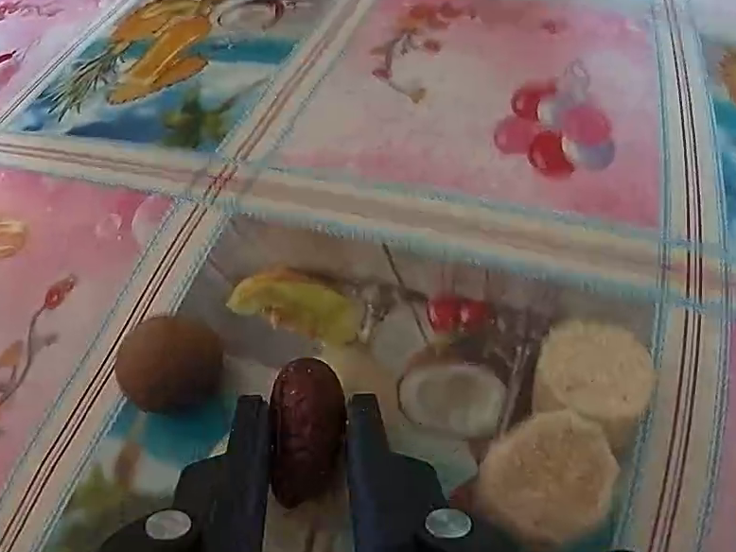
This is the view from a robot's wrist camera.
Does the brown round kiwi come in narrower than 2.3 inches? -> yes
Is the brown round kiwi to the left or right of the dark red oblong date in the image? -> left
